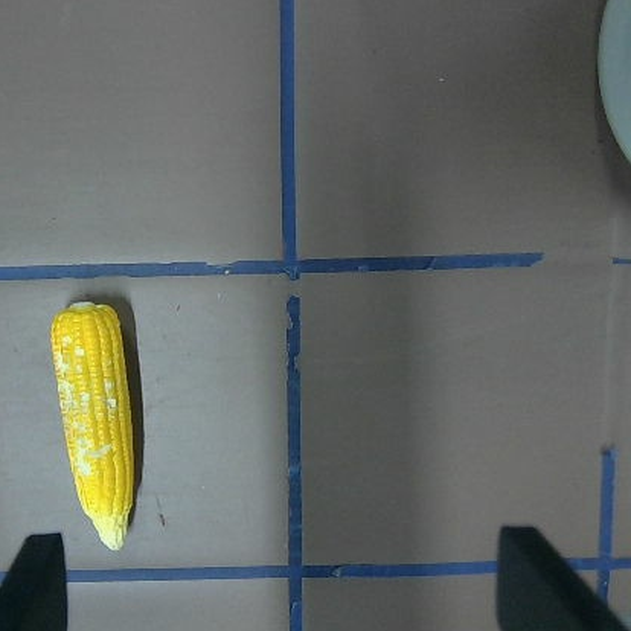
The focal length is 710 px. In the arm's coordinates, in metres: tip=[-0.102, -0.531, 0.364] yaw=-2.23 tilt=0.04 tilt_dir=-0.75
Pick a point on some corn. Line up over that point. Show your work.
Corn: at (86, 329)
Going straight down, the gripper lands at: (239, 336)
Gap right in the picture ≈ -0.106 m
Gap up in the picture ≈ 0.013 m
Picture right, in the arm's axes = (cos(yaw), sin(yaw)) = (cos(-2.23), sin(-2.23)) = (-0.612, -0.790)
Picture up, in the arm's axes = (-sin(yaw), cos(yaw)) = (0.790, -0.612)
Move = gap right × picture right + gap up × picture up = -0.106 × (-0.612, -0.790) + 0.013 × (0.790, -0.612) = (0.075, 0.076) m
Goal = tip + move = (-0.102, -0.531) + (0.075, 0.076) = (-0.027, -0.455) m
Length of the move = √(0.075² + 0.076²) = 0.107 m
Already lined up (within 0.02 m)? 0.107 ≥ 0.02, so no
